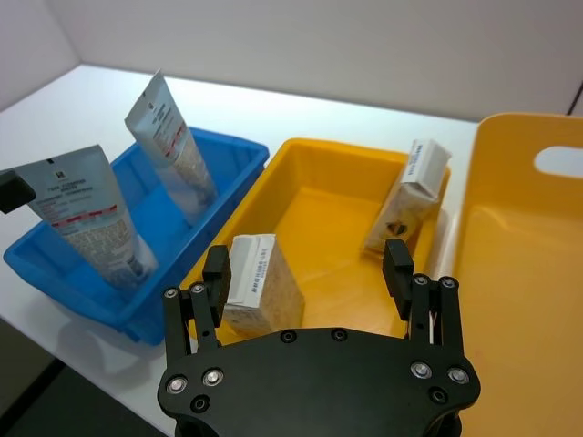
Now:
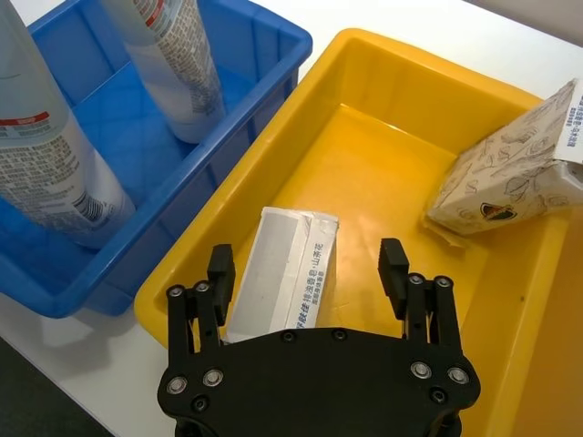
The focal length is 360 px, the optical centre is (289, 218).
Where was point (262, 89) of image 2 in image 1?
[238, 182]
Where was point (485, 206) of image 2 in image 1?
[388, 225]
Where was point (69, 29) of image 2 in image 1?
[121, 170]
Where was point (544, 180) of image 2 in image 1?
[403, 197]
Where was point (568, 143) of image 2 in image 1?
[409, 173]
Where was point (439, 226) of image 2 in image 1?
[373, 250]
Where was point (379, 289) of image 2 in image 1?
[336, 300]
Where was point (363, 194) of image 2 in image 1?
[320, 240]
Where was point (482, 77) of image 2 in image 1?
[376, 151]
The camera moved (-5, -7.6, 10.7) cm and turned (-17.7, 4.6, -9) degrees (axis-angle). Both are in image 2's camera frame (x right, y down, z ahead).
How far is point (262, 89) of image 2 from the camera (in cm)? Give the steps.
In image 1: (238, 182)
Lens distortion: small
Corrected for the turn = (238, 182) rotated by (17.7, -4.6, 9) degrees = (218, 50)
Shift in x = 218 − 262 = -44 px
Pixels from centre = 218 − 289 = -71 px
Depth = (focal length × move right − pixels from centre × move ahead) / shift = (360 × (-5) − (-71) × 10.7) / (-44) = (-1800 − (-759.7)) / (-44) = -1040.3 / (-44) = 23.6 cm
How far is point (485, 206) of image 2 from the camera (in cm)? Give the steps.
In image 1: (388, 225)
Lens distortion: small
Corrected for the turn = (388, 225) rotated by (17.7, -4.6, 9) degrees = (367, 126)
Shift in x = 367 − 485 = -118 px
Pixels from centre = 367 − 289 = 78 px
Depth = (focal length × move right − pixels from centre × move ahead) / shift = (360 × (-5) − 78 × 10.7) / (-118) = (-1800 − 834.6) / (-118) = -2634.6 / (-118) = 22.3 cm
